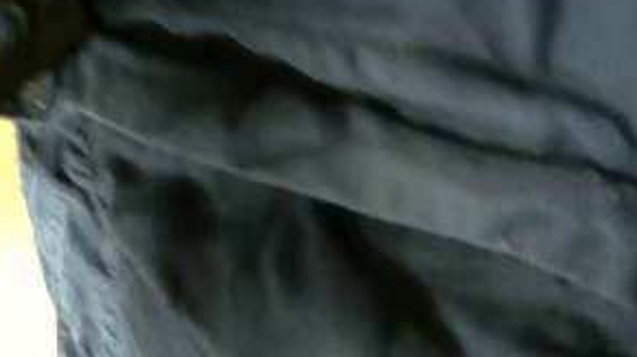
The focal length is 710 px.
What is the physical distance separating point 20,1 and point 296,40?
68 mm

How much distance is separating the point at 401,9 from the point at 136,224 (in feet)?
0.296

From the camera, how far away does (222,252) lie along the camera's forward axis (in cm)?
15.3

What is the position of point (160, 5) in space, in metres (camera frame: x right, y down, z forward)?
(-0.030, -0.034, 0.142)

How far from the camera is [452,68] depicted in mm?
101

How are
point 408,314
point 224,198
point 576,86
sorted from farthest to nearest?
point 224,198
point 408,314
point 576,86

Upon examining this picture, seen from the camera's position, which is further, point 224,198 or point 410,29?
point 224,198

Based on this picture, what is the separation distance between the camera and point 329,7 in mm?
114

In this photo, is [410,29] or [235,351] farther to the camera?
[235,351]

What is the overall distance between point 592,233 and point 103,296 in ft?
0.475

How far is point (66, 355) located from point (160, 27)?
135 millimetres

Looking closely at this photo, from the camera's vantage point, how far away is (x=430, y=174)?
104 millimetres

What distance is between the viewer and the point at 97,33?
16.0 centimetres

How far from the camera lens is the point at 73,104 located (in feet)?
0.554

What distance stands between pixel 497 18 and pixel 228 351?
9.6cm

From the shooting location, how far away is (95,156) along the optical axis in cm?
17.5

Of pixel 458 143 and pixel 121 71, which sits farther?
pixel 121 71

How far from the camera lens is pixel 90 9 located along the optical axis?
160 mm

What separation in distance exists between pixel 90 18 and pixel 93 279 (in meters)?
0.074

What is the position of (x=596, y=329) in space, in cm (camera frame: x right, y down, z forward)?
(3.9, 2.1, 9.5)

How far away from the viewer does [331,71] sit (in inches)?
4.61

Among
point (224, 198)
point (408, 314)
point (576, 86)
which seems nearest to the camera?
point (576, 86)

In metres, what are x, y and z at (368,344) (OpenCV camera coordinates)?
(0.009, 0.030, 0.124)
